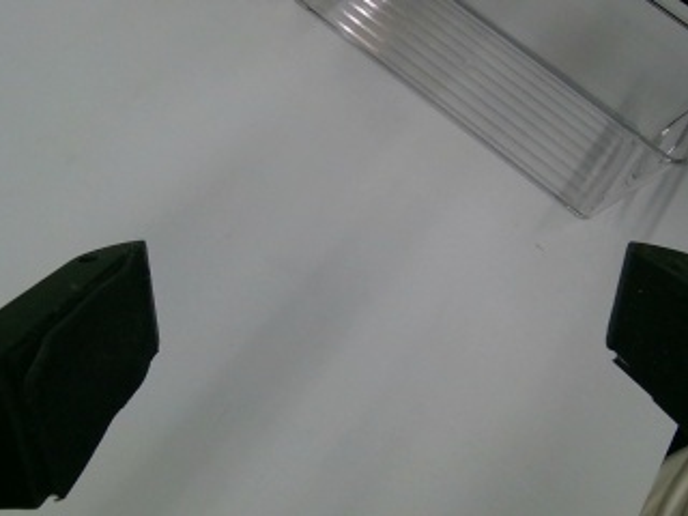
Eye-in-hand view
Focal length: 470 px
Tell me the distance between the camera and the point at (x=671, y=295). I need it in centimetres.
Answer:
The scene depth at the point at (x=671, y=295) is 8 cm.
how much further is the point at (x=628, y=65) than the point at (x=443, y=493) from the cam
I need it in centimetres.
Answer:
Depth-wise, the point at (x=628, y=65) exceeds the point at (x=443, y=493) by 12 cm.
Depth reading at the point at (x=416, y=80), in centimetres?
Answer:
From the lens, the point at (x=416, y=80) is about 31 cm away.
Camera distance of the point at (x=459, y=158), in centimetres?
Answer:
From the viewpoint of this photo, the point at (x=459, y=158) is 30 cm away.
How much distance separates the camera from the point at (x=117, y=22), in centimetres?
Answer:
The distance between the lens and the point at (x=117, y=22) is 29 cm.
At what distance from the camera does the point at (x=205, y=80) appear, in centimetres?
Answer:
The point at (x=205, y=80) sits 29 cm from the camera.
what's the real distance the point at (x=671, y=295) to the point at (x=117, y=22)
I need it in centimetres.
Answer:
The point at (x=117, y=22) lies at a distance from the point at (x=671, y=295) of about 33 cm.
